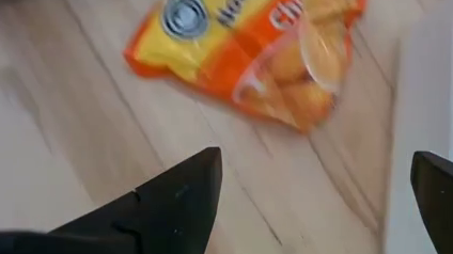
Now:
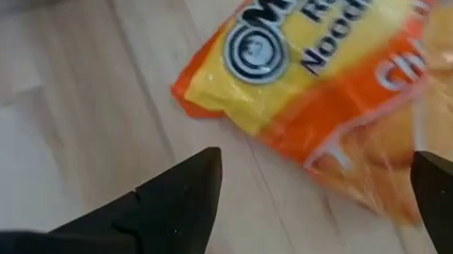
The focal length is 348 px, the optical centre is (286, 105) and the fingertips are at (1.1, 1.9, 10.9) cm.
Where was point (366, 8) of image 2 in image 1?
out of view
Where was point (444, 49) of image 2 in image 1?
[318, 5]
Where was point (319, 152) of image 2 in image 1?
[241, 85]
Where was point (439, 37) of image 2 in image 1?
out of view
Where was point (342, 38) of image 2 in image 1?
out of view
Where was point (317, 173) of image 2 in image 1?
[244, 104]
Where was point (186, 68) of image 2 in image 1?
[133, 37]
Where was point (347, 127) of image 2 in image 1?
[257, 61]
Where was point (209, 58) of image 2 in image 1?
[151, 27]
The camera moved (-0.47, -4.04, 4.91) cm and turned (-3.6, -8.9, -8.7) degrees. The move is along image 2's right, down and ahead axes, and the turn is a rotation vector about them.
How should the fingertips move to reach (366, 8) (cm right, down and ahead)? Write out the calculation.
Same point in image 1: out of view, so can't triangulate
Depth by eye ≈ 11.7 cm
Right of the camera = (x − centre x) × depth ÷ focal length = (366 − 286) × 11.7 ÷ 348 = 2.7 cm
Down from the camera = (y − centre y) × depth ÷ focal length = (8 − 105) × 11.7 ÷ 348 = -3.3 cm
Offset = (right, down, depth) − fingertips = (2.7, -3.3, 11.7) − (1.1, 1.9, 10.9) = (1.6, -5.2, 0.8) cm
Between the fingers? no
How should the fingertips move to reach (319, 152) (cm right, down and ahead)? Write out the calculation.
Same point in image 1: (241, 85)
Lens distortion: small
Without the rotation = (241, 85) rotated by (3.6, 8.9, 8.7) degrees = (300, 61)
Shift in y = 61 − 152 = -91 px
Pixels from centre = 61 − 105 = -44 px
Depth = (focal length × move down − pixels from centre × move ahead) ÷ shift = (348 × (-4.04) − (-44) × 4.91) ÷ (-91) = (-1405.92 − (-216.04)) ÷ (-91) = -1189.88 ÷ (-91) = 13.1 cm
Right of the camera = (x − centre x) × depth ÷ focal length = (319 − 286) × 13.1 ÷ 348 = 1.2 cm
Down from the camera = (y − centre y) × depth ÷ focal length = (152 − 105) × 13.1 ÷ 348 = 1.8 cm
Offset = (right, down, depth) − fingertips = (1.2, 1.8, 13.1) − (1.1, 1.9, 10.9) = (0.1, -0.1, 2.2) cm
Between the fingers? no
